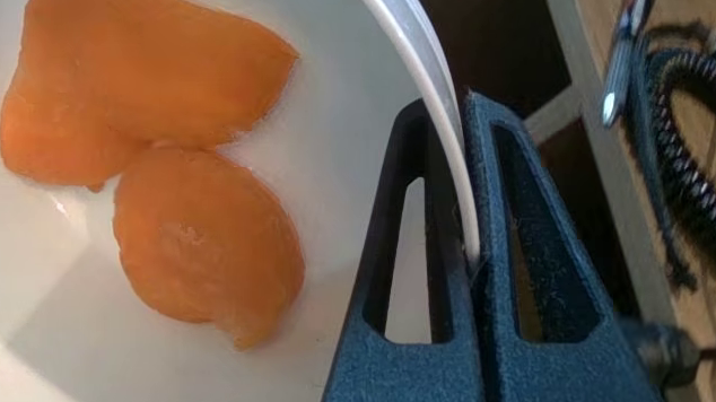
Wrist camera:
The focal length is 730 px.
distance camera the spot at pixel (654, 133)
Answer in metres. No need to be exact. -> 0.34 m from the camera.
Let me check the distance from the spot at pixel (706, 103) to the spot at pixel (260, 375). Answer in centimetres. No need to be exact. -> I get 34 cm.
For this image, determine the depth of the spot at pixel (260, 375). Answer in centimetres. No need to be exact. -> Somewhere near 16 cm.
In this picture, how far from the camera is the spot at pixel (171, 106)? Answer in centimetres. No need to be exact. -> Roughly 14 cm from the viewpoint.
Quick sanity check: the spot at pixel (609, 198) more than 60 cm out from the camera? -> No
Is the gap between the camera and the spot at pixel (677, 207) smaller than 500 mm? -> Yes
